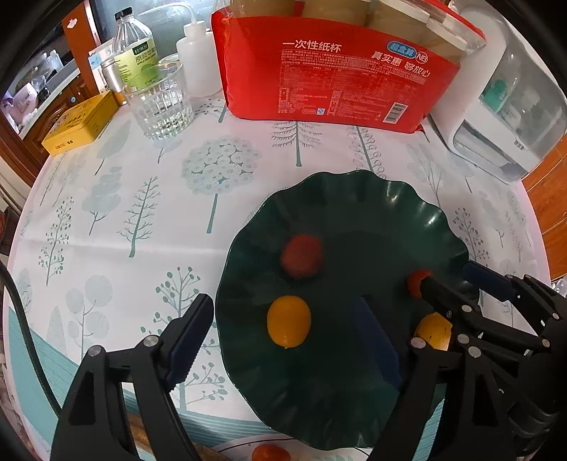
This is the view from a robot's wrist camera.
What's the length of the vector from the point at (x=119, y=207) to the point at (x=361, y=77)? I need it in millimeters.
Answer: 301 millimeters
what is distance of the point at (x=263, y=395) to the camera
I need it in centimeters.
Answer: 12.4 centimeters
